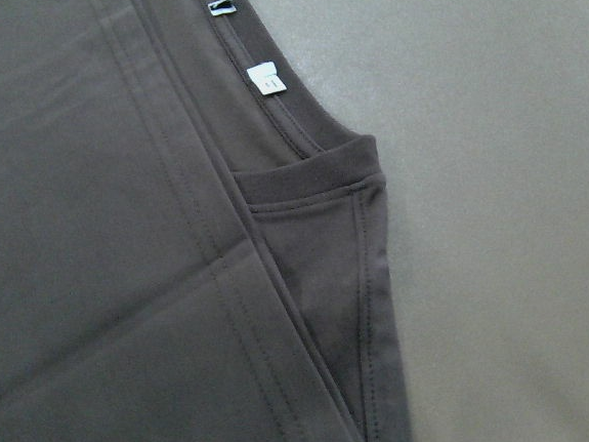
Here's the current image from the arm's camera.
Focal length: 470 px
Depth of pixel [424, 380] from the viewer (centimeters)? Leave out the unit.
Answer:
17.2
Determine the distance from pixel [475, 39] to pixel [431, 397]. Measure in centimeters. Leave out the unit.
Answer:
16.5
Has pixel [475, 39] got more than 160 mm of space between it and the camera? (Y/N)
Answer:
Y.
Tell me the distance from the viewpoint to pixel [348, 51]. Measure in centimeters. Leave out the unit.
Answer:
23.4
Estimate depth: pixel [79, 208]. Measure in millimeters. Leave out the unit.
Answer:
213
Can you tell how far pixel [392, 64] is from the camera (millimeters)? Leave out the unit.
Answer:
228
